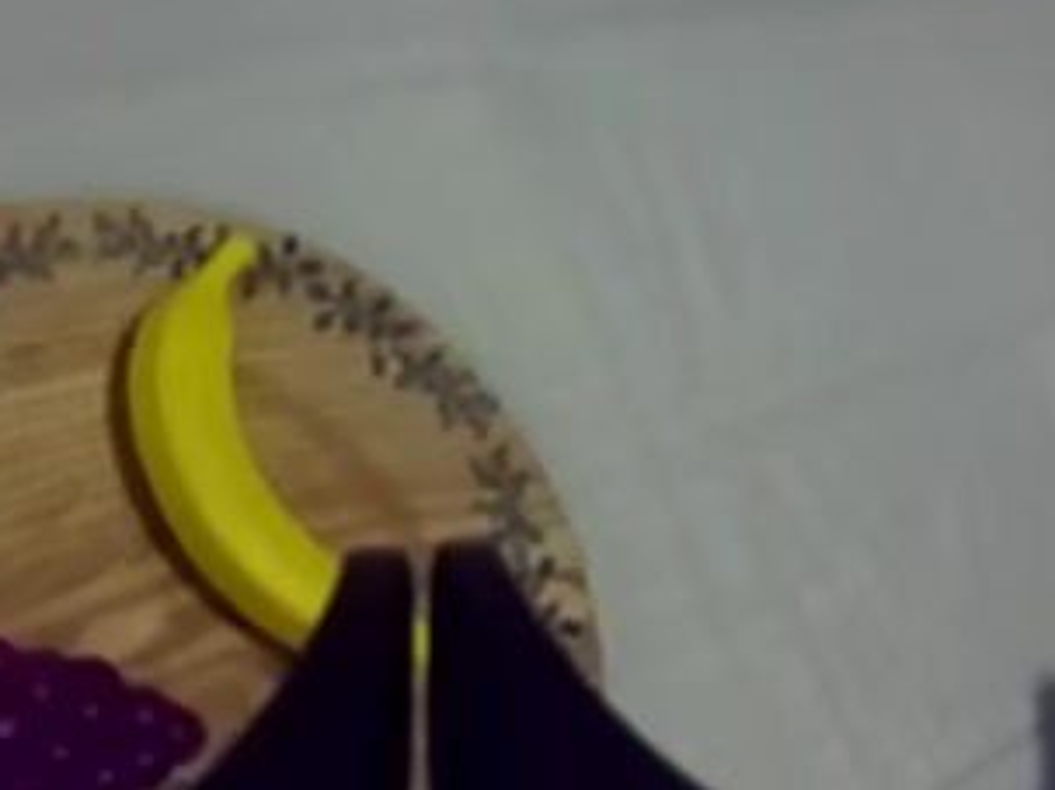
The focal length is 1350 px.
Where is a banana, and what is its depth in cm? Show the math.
Location: (207, 464)
Opposite edges: (176, 285), (273, 645)
Size in the image = √((273 - 176)² + (645 - 285)²) = 373 px
True size ≈ 12.1 cm
Distance from the camera = focal length × true size / size in the image = 1350 × 12.1 / 373 = 43.8 cm
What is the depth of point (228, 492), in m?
0.419
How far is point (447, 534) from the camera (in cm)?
47.2
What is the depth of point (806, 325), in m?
0.557
